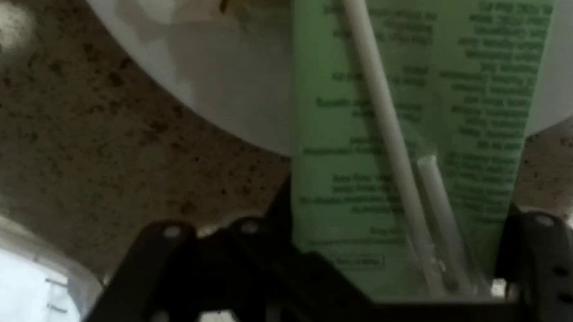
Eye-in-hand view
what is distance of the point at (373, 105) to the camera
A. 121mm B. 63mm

A. 121mm

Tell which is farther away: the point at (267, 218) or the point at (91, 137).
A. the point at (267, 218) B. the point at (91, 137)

B. the point at (91, 137)

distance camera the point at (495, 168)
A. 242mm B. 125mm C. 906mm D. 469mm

B. 125mm

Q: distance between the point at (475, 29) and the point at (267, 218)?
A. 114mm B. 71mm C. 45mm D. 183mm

B. 71mm

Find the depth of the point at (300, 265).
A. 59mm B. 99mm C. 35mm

B. 99mm

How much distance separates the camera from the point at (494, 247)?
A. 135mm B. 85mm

A. 135mm

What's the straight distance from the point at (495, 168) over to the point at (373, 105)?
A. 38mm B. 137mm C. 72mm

A. 38mm

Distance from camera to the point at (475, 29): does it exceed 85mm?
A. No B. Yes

B. Yes

